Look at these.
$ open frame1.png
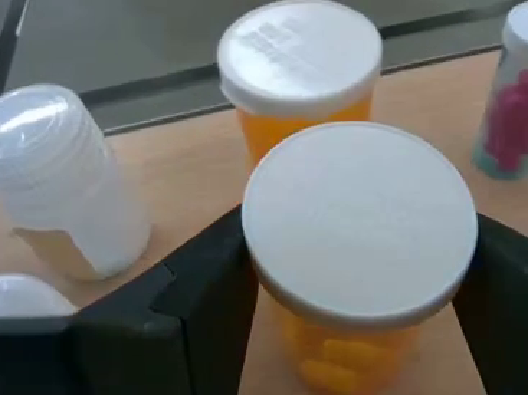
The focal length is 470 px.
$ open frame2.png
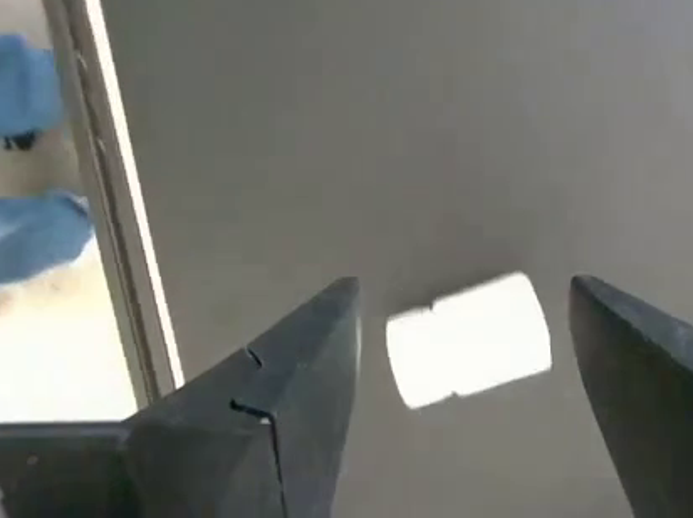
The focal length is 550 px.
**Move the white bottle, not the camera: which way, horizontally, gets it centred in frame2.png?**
Left

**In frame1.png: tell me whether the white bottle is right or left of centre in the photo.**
Left

